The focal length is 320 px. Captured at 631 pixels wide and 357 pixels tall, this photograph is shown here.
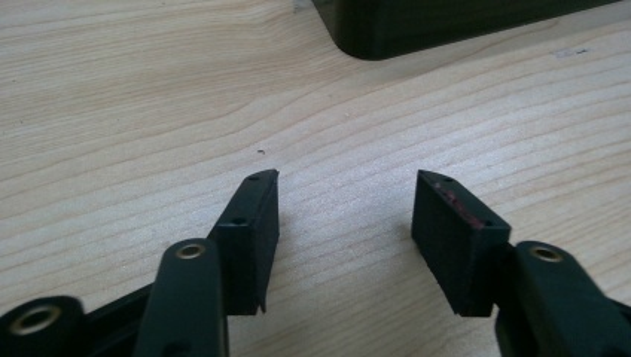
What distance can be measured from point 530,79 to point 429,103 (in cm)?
4.9

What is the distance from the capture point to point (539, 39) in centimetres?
15.3

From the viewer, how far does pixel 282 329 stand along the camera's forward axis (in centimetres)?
9.6

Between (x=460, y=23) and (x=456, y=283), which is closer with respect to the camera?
(x=456, y=283)

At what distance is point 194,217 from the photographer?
0.11 metres

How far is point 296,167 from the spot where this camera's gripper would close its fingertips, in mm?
22

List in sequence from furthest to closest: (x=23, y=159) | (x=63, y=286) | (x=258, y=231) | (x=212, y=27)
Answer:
(x=212, y=27) > (x=23, y=159) > (x=63, y=286) > (x=258, y=231)

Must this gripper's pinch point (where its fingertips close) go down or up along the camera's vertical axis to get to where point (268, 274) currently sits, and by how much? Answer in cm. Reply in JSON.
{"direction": "down", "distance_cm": 1.7}

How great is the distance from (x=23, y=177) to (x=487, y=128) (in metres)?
0.18

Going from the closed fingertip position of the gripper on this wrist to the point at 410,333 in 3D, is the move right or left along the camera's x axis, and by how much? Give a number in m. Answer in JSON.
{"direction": "right", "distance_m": 0.018}

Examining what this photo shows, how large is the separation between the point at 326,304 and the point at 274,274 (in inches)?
0.74

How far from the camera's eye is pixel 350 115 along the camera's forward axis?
0.13 metres

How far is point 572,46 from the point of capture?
0.494 feet

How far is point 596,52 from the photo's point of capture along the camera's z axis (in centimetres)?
14.9

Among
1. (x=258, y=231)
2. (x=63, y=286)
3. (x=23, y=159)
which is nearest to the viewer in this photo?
(x=258, y=231)

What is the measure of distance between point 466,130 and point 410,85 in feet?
0.10

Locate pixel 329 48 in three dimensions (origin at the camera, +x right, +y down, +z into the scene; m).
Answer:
(0.006, -0.061, 0.151)

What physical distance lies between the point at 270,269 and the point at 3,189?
0.360 ft

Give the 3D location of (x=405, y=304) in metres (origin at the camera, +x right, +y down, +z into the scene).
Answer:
(0.027, 0.038, 0.099)

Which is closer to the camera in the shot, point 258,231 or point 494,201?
point 258,231

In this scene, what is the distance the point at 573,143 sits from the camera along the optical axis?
0.412 ft

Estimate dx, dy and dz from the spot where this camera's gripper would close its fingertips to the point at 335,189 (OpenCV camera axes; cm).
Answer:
(-0.2, -0.4, 0.3)

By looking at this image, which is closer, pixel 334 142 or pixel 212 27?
pixel 334 142

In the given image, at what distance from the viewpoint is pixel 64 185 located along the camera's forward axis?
0.12 m

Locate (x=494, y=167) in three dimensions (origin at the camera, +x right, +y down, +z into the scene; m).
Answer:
(0.067, -0.004, 0.121)

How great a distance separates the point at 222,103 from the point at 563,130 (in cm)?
13.9

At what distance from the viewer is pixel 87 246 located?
108 mm
